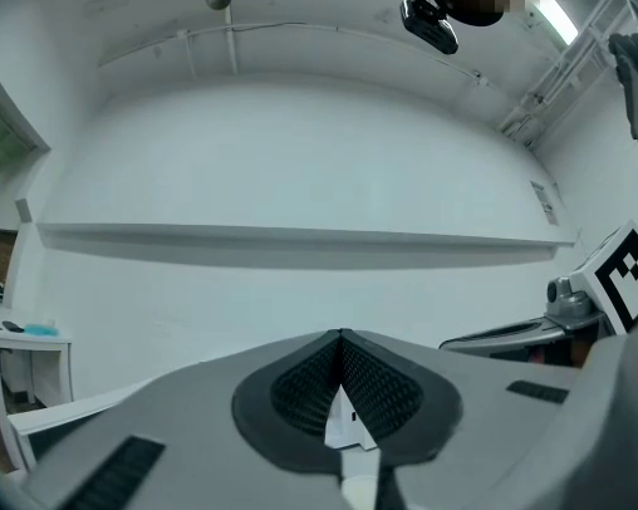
**Between the point at (362, 138) and the point at (423, 235), which is further from where the shot was taken? Return JSON.**
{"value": "point at (362, 138)"}

**Assess if the point at (441, 196) is at a larger distance from the camera than the point at (314, 77). Return JSON.**
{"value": false}

**Please determine whether the point at (366, 145) is closer to the camera than the point at (459, 98). Return JSON.**
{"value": true}

**Depth to the point at (229, 233), please. In centimetres, please. Return JSON.**
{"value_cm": 83.7}

**Checking: how far is the point at (229, 233) from the point at (459, 98)? In centimetres, please. Return JSON.**
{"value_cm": 233.6}

**Judging from the image, how far is the point at (366, 145) from the point at (362, 138)? In centimetres, please. Return JSON.**
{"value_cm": 6.0}

**Please determine how far apart the point at (441, 196) and the point at (314, 77) are. In centimetres, please. Return JSON.**
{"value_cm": 141.2}

